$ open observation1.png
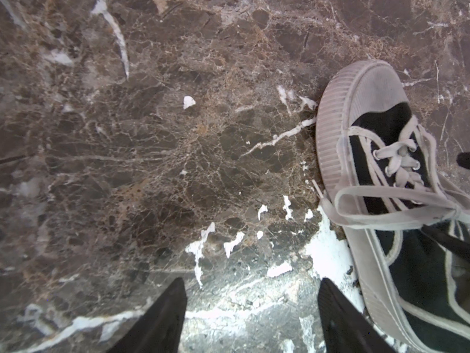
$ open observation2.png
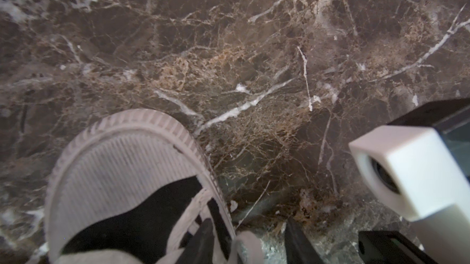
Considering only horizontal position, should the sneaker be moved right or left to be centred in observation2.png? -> right
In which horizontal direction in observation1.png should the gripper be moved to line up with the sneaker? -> right
